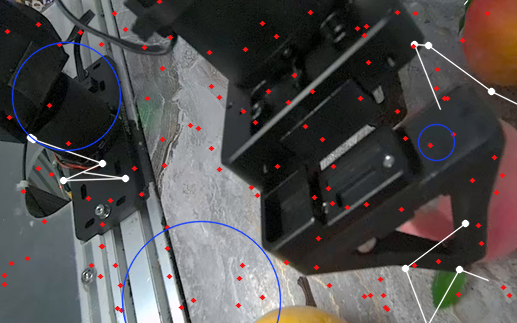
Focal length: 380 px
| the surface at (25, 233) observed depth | 401 millimeters. |
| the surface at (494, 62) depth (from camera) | 209 millimeters. |
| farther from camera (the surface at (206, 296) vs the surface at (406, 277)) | The surface at (206, 296). |
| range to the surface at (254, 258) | 277 millimeters. |
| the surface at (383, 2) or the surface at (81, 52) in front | The surface at (383, 2). |
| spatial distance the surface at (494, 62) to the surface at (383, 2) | 150 millimeters. |
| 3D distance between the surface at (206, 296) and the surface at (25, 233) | 226 millimeters. |
